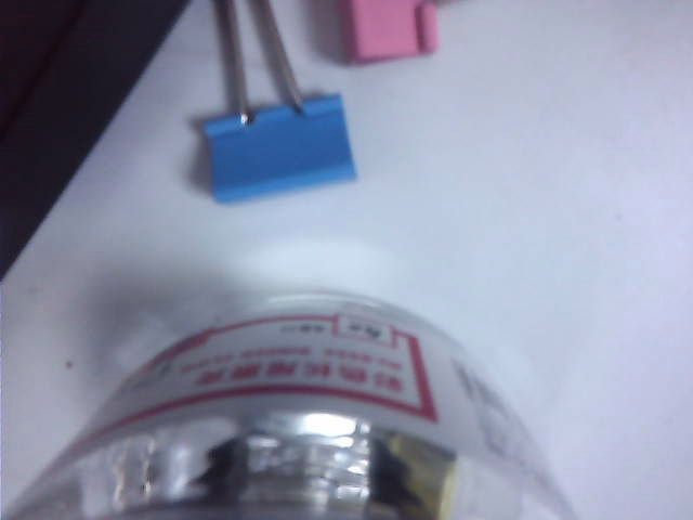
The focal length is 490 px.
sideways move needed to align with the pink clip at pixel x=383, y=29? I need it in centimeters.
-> Right by 1.3 cm.
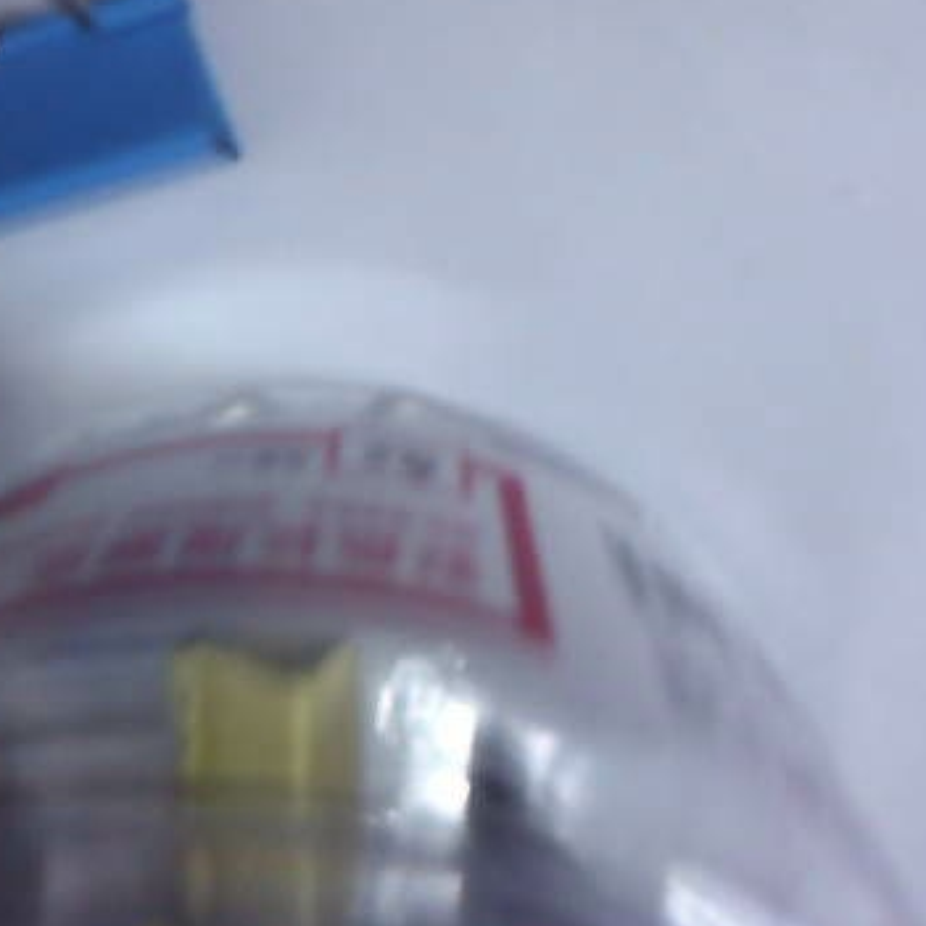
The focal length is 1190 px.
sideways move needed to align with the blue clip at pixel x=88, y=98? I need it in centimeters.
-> Left by 1.3 cm.
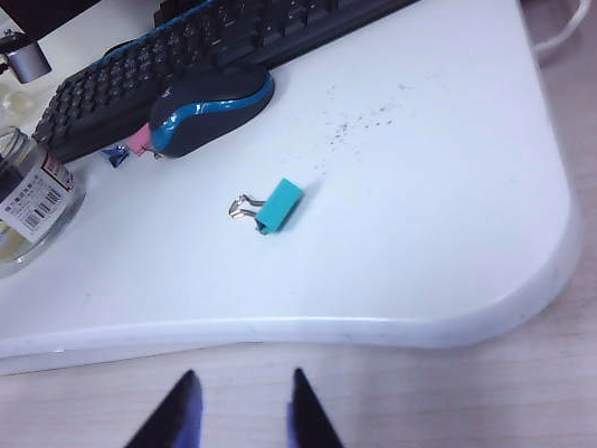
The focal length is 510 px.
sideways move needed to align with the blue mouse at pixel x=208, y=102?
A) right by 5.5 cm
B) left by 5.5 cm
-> B
